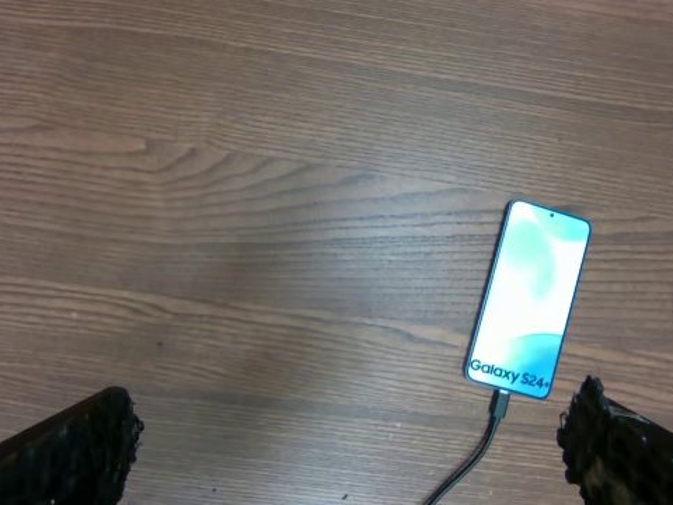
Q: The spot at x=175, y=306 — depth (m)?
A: About 0.369m.
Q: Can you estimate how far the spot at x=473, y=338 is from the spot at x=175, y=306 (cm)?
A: About 24.3cm.
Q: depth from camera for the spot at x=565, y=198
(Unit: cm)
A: About 38.8cm.
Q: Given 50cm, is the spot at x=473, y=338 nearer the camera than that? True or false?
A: True.
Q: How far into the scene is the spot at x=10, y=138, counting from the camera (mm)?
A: About 370mm.
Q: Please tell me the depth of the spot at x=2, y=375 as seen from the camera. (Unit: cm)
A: About 36.1cm.
